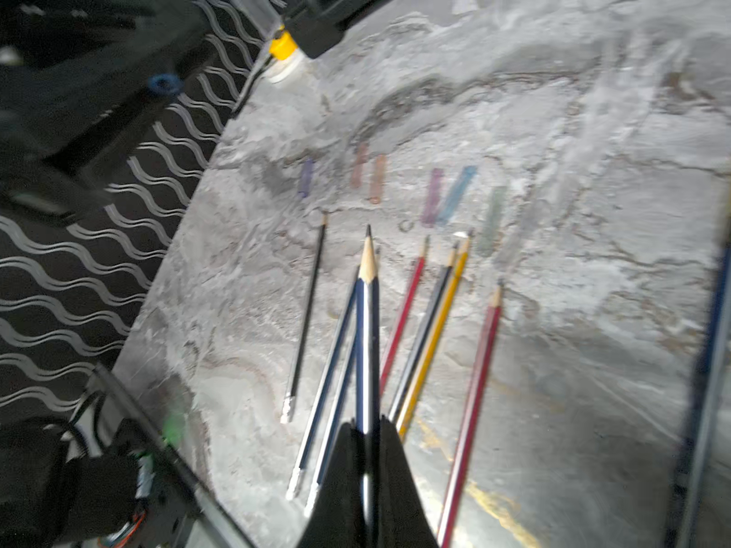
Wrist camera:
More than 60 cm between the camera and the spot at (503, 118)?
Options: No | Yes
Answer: No
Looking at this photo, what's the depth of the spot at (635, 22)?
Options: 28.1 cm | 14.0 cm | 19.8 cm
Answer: 19.8 cm
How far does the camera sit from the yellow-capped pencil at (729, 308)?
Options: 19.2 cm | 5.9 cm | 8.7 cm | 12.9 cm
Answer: 12.9 cm
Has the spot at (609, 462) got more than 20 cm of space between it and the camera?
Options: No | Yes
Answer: No
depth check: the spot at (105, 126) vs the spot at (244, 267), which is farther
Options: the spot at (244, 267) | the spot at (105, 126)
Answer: the spot at (244, 267)
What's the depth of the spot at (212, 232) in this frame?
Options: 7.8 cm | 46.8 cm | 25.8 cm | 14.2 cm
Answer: 46.8 cm
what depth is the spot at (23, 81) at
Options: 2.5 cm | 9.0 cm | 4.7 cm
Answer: 9.0 cm
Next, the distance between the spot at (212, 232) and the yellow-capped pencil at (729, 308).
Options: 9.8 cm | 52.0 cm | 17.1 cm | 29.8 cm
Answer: 52.0 cm
